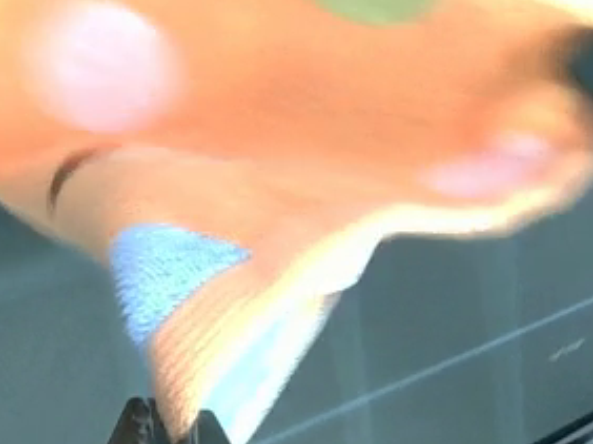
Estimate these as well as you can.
In this photo, of pixel column 154, row 236 and pixel column 22, row 301, the one closer to the camera is pixel column 154, row 236.
In this image, pixel column 411, row 430 is behind pixel column 74, row 411 by roughly 0.107 meters.
Comparing pixel column 47, row 367 with pixel column 350, row 148, the object at greater depth is pixel column 47, row 367.
The actual distance between pixel column 411, row 430 and pixel column 47, row 367 is close to 0.200 meters.
The estimated depth of pixel column 448, row 74 from the camera is 0.226 meters.
